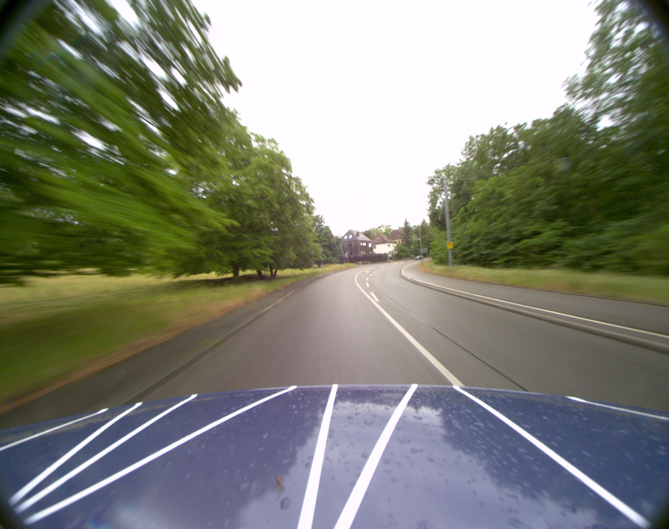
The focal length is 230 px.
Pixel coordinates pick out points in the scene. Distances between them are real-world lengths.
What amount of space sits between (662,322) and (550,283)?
15.3ft

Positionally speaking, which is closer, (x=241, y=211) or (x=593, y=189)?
(x=241, y=211)

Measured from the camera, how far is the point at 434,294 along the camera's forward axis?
1195 cm

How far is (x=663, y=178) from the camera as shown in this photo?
48.5 ft

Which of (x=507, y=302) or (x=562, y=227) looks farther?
(x=562, y=227)

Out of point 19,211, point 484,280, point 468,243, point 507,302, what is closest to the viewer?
point 19,211

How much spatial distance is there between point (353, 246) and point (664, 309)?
240 ft

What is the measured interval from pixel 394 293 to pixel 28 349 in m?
12.2

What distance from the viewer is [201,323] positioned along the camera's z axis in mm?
6483

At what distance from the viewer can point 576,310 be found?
6.63 m

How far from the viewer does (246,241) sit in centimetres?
1542

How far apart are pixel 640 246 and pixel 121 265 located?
68.4 ft

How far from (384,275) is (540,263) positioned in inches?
565

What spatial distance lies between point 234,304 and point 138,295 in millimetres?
9843

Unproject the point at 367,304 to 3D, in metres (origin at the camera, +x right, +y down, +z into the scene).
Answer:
(1.31, 1.52, 9.61)

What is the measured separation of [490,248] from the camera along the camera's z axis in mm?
19127

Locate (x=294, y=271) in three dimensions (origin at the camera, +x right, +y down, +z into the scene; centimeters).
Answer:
(-684, 77, 3893)

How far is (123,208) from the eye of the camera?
11.4 feet

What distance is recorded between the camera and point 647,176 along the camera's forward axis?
12.7 meters

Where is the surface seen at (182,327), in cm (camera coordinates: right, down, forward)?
(-375, 148, 575)

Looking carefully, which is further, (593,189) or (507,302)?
(593,189)

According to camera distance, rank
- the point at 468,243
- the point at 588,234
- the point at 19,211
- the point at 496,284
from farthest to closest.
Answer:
1. the point at 468,243
2. the point at 588,234
3. the point at 496,284
4. the point at 19,211

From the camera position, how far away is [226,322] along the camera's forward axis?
22.4 ft
